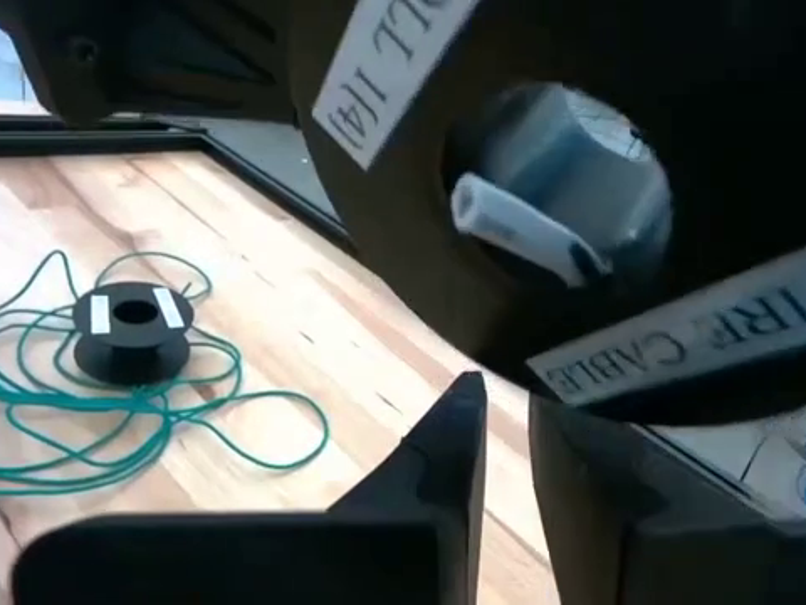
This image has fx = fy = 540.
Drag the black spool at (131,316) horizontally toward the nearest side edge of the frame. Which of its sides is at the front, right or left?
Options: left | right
left

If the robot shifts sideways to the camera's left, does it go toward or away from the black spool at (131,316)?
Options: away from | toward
toward

